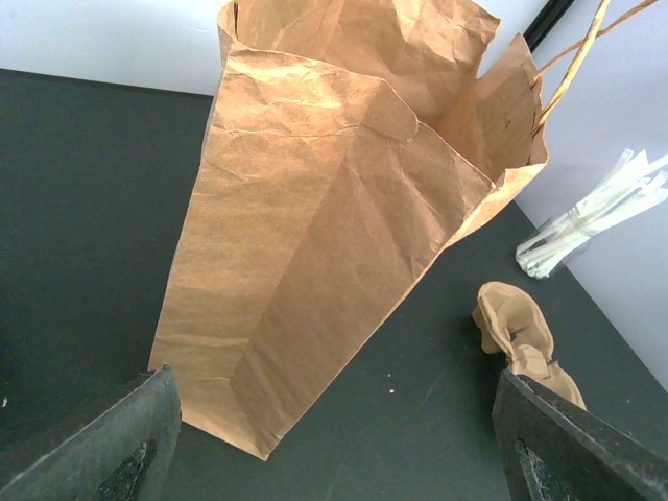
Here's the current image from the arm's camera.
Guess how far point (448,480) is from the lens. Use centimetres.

40.0 cm.

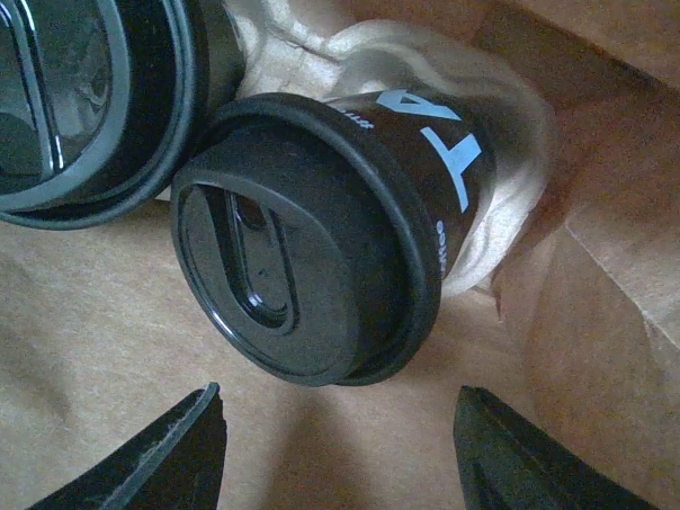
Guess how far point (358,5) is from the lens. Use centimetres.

18.1 cm.

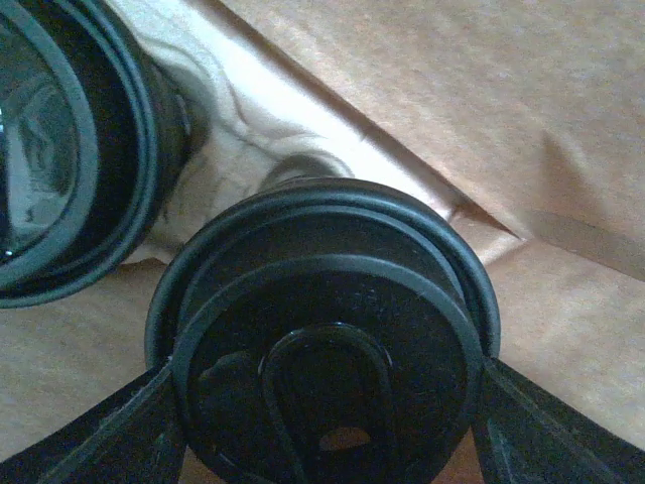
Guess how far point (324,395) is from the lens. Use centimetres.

8.6 cm.

